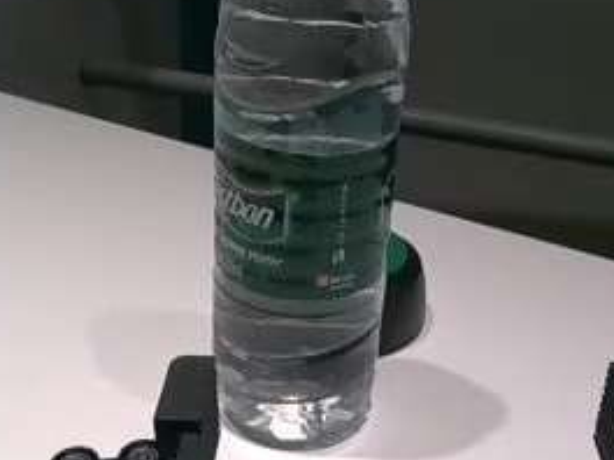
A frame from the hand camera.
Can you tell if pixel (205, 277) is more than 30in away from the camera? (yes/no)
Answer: no
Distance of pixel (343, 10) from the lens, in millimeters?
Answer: Close to 275mm.
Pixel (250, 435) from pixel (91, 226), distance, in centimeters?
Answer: The distance is about 19.5cm.
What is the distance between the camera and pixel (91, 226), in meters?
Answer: 0.494m or so.
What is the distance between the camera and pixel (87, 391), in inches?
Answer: Roughly 14.4in.
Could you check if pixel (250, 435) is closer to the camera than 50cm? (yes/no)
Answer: yes
